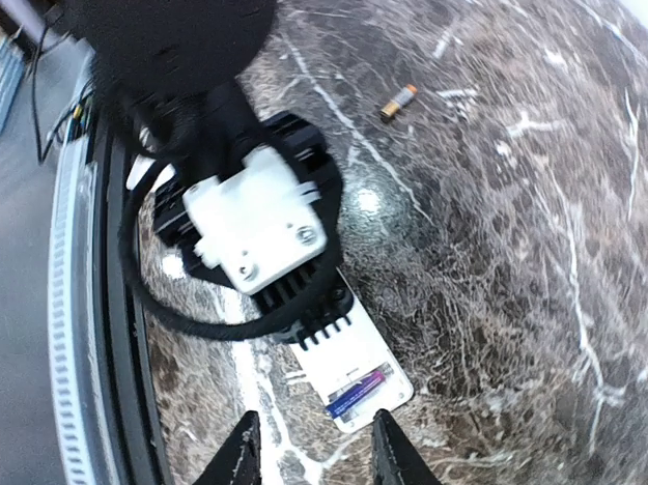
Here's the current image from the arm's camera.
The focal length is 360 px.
In the real scene, point column 259, row 20 and point column 264, row 254 are separated by 0.080m, point to point.
The distance between the lens and point column 264, row 254 is 0.128m.
Weighing point column 44, row 44 against point column 259, row 20 for camera distance, the nearer is point column 259, row 20.
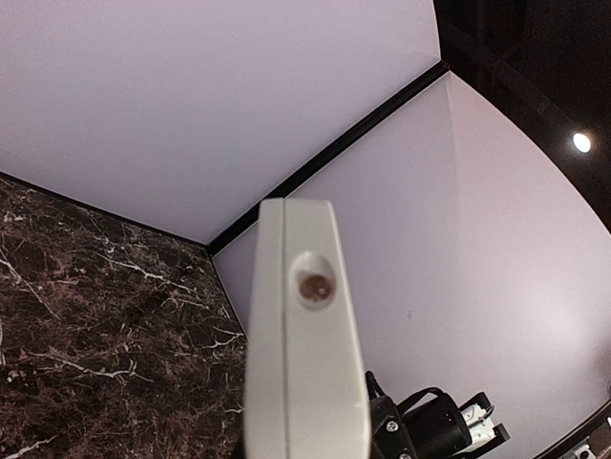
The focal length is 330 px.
In the real scene, point column 125, row 136 and point column 506, row 258 are separated by 0.893m, point to point.
The distance between the lens and point column 563, row 221 is 0.618m.
Weighing point column 46, row 377 against point column 125, row 136 for camera distance, the nearer is point column 46, row 377.
